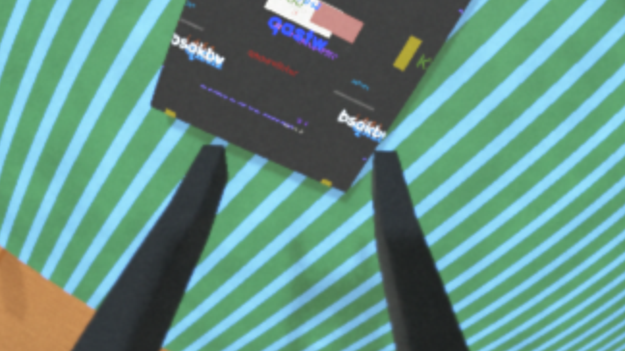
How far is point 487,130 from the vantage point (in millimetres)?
289

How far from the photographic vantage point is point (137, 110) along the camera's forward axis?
0.298 metres

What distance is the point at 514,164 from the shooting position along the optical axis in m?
0.303

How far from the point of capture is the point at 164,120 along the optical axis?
301 millimetres

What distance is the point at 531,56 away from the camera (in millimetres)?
256

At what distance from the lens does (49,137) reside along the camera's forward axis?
318 millimetres

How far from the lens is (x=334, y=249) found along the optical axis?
14.14 inches
